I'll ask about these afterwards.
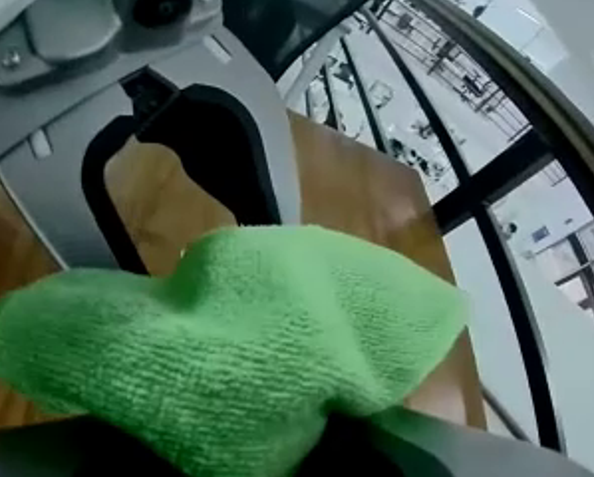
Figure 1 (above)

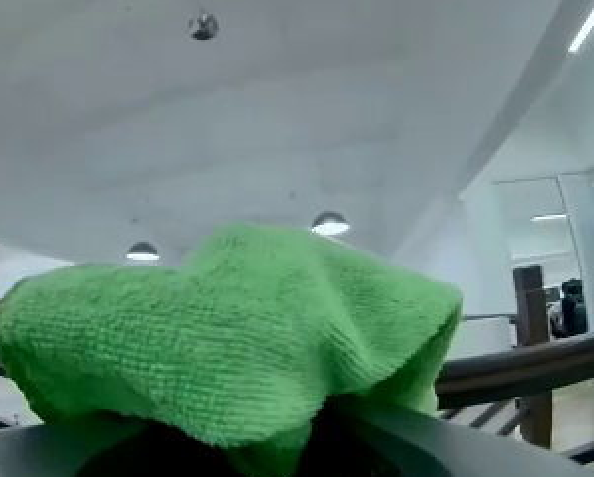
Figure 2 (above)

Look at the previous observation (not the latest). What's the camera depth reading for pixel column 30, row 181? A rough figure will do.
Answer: 9 cm
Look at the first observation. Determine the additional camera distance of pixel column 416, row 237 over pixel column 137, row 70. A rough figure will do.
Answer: 34 cm
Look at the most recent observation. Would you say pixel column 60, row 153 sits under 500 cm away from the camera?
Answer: yep
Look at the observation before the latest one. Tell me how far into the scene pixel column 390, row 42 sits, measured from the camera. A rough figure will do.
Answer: 96 cm
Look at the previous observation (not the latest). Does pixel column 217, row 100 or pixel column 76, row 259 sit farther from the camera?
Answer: pixel column 217, row 100
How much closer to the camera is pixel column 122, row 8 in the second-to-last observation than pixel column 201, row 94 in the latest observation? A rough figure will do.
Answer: 297 cm
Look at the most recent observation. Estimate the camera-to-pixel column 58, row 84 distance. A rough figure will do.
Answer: 245 cm
